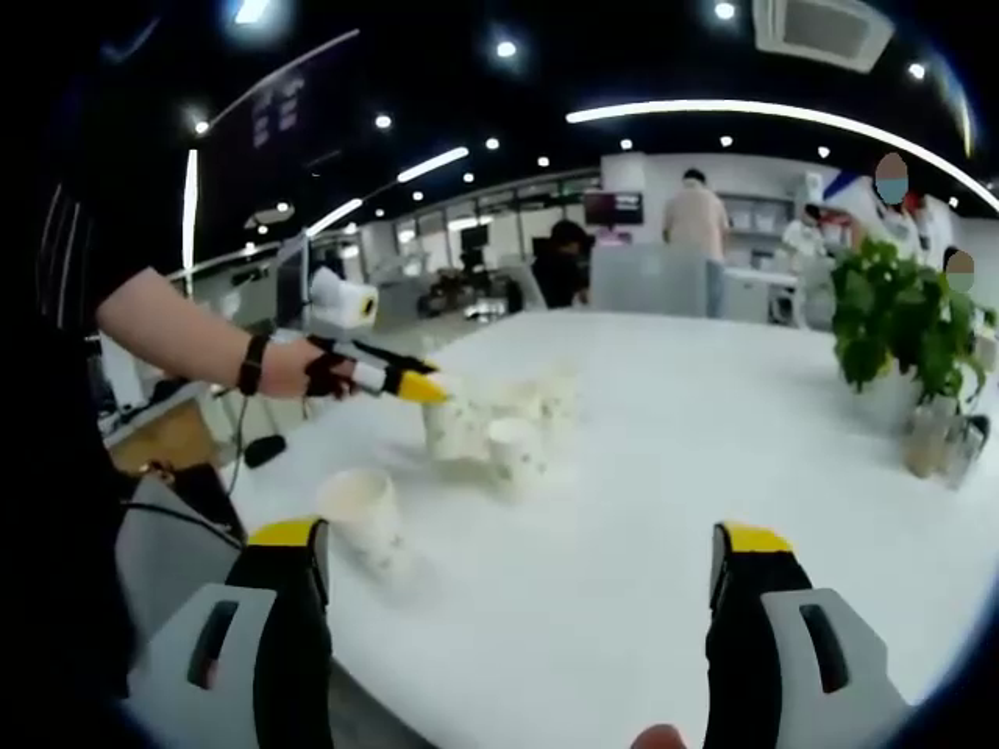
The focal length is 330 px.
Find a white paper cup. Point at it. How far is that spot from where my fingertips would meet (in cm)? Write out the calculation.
Where the fingertips would meet: at (543, 515), depth ≈ 12.8 cm
White paper cup: at (519, 459), depth ≈ 32.8 cm
Forward = object depth - fingertip depth = 32.8 - 12.8 = 20.0 cm
Right of the fingertips ≈ -0.9 cm
Down from the fingertips ≈ 2.4 cm
Distance = √(forward² + right² + down²) = √(20.0² + (-0.9)² + 2.4²) = 20.2 cm
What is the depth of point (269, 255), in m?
4.41
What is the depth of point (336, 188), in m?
4.02
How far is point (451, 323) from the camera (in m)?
5.04
